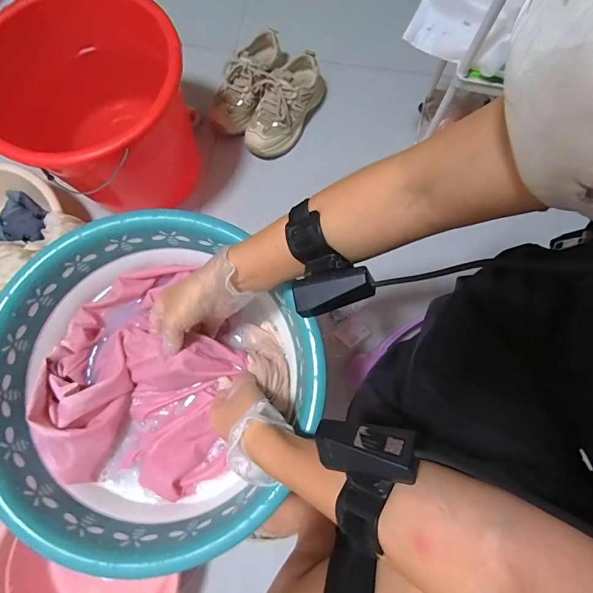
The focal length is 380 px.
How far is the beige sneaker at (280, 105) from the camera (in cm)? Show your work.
Edges: (314, 53), (253, 154)
Real size across the view ≈ 26.4 cm
Size in the image = √((314 - 253)² + (154 - 53)²) = 118 px
Distance = focal length × real size / size in the image = 380 × 26.4 / 118 = 85.0 cm
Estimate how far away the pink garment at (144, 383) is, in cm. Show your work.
Edges: (169, 265), (169, 501)
Real size across the view ≈ 28.2 cm
Size in the image = 501 - 265 = 236 px
Distance = focal length × real size / size in the image = 380 × 28.2 / 236 = 45.4 cm
